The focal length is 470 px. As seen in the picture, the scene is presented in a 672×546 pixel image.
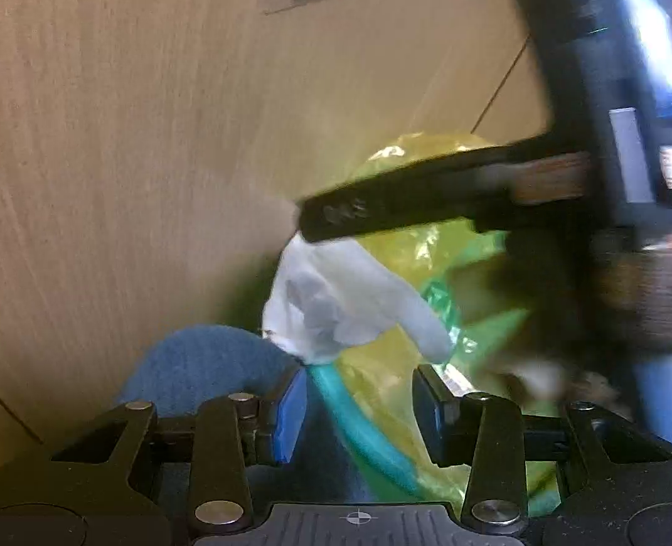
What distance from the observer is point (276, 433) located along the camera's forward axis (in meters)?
0.096

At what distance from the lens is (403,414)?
0.917 feet

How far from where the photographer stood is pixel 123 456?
73 millimetres

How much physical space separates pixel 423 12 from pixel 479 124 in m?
0.211

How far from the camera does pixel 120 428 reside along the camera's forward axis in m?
0.085

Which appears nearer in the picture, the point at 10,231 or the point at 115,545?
the point at 115,545

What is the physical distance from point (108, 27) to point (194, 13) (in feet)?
0.097

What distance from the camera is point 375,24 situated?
21.0cm

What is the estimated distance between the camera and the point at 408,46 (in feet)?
0.883

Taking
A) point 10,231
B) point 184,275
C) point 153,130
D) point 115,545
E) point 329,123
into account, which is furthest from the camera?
point 329,123

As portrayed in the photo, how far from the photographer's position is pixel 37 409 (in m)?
0.163

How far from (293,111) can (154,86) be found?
0.307 feet

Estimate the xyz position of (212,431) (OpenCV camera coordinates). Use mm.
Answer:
(-24, 30, 84)

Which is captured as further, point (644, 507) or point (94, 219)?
point (94, 219)

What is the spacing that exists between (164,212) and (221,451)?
4.54 inches

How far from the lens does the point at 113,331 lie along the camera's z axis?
187mm

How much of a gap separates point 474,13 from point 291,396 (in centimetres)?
34.9

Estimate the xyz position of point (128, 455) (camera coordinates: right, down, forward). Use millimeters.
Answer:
(-37, 33, 74)

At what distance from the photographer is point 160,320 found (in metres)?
0.223

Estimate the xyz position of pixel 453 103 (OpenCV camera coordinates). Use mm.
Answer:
(115, -167, 430)

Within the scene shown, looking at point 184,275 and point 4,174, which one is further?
point 184,275

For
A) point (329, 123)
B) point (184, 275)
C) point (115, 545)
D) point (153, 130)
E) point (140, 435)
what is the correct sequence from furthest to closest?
point (329, 123), point (184, 275), point (153, 130), point (140, 435), point (115, 545)

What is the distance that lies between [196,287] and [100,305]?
7.3cm
